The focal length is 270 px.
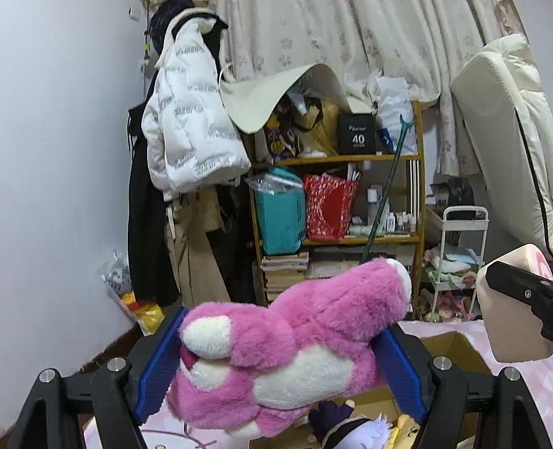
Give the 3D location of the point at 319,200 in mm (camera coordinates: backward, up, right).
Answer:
(-1018, 91, 162)

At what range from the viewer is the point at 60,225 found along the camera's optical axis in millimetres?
774

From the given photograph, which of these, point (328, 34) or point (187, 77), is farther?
point (328, 34)

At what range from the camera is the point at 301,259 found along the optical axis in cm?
106.9

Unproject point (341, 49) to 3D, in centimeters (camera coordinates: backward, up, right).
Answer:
(-111.4, 88.6, 32.2)

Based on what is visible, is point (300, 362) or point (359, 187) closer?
point (300, 362)

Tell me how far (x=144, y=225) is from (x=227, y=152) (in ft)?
1.47

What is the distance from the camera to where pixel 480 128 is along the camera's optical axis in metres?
0.77

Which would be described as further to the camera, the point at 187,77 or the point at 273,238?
the point at 273,238

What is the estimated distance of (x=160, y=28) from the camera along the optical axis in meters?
0.92

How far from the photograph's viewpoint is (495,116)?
61.6 centimetres

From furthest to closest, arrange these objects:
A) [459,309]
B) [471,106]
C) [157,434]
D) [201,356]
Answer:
[459,309]
[471,106]
[157,434]
[201,356]

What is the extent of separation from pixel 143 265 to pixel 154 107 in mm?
573

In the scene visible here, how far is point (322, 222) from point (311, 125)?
379 millimetres

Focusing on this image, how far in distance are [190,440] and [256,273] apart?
2.963 ft

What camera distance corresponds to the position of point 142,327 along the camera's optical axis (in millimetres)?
1009

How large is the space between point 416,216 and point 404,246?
0.14m

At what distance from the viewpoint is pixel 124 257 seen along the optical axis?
3.342 ft

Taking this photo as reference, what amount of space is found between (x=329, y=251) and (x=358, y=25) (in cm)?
113.4

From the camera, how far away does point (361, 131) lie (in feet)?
3.09

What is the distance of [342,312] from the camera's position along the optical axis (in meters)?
0.09

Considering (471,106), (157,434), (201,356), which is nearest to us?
(201,356)

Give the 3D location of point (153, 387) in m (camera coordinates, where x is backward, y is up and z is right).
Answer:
(-0.066, -0.050, -0.039)
